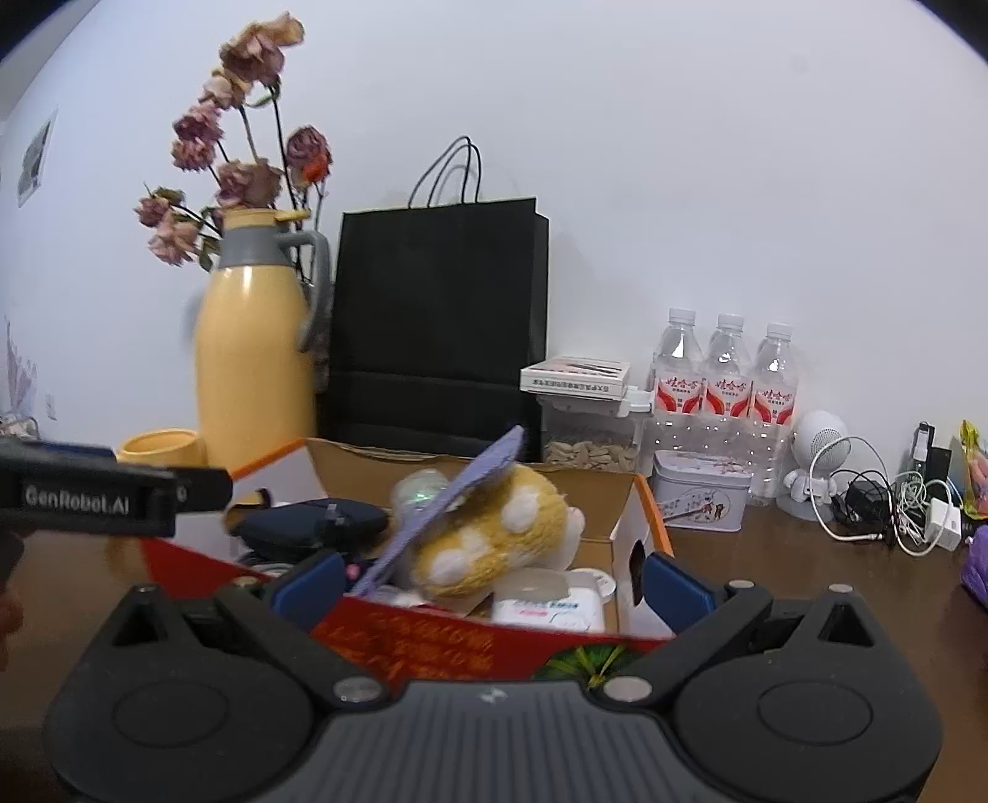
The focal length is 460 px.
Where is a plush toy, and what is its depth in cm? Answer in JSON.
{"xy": [516, 522], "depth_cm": 25.3}
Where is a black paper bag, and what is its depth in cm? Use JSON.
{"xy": [437, 324], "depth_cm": 48.8}
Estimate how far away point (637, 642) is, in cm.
17.6
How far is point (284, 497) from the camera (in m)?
0.39
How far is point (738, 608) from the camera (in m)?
0.08
